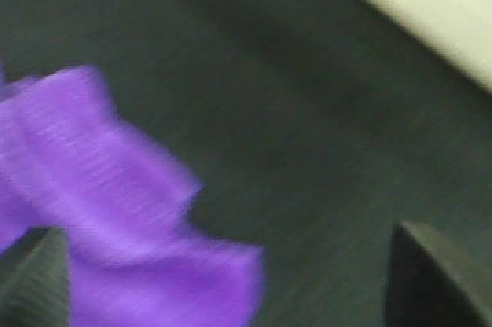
- Tell the distance of the fingers tips to the towel at x=92, y=209.
- About 11.4 cm
